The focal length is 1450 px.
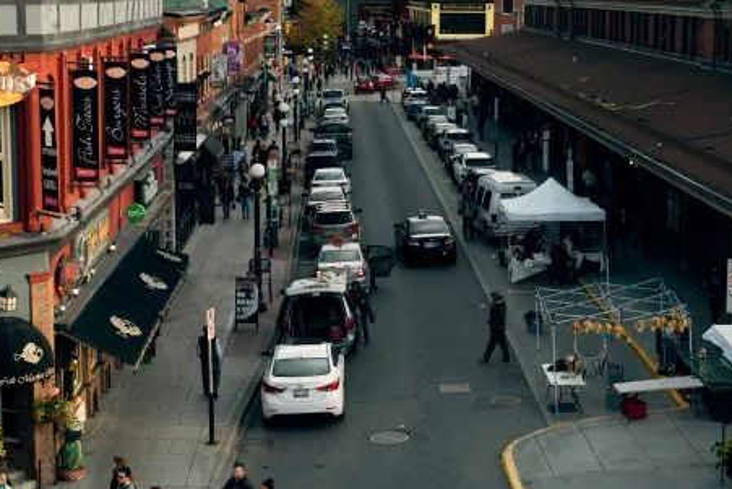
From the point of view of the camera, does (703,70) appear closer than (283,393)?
No

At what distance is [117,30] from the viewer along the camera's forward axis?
28.9 metres

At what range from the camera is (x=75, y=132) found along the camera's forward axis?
23879 millimetres

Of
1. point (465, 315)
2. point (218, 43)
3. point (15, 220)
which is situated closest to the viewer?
point (15, 220)

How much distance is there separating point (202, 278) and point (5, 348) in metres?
19.4

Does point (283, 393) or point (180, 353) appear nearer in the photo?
point (283, 393)

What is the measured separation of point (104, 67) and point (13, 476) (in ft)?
25.7

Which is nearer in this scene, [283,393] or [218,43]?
[283,393]

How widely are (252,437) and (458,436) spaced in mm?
3779

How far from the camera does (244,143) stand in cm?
7419

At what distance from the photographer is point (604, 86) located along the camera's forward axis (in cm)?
5296

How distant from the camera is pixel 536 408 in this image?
2802 cm

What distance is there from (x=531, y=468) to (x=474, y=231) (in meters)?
25.9

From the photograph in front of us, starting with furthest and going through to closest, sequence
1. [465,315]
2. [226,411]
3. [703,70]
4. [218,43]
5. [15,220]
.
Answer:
[218,43] → [703,70] → [465,315] → [226,411] → [15,220]

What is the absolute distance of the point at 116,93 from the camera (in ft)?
85.1

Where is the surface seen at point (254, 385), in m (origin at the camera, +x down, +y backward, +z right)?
(2.93, -30.08, -2.32)

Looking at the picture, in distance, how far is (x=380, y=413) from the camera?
1099 inches

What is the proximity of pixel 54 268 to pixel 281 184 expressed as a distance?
3349 centimetres

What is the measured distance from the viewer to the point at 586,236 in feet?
139

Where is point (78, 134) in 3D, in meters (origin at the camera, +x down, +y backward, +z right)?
(-1.82, -23.91, -4.72)

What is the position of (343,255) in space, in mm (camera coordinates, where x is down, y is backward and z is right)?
(311, -39604, -621)

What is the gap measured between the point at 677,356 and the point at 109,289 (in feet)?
36.8

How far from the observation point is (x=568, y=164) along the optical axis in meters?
47.0
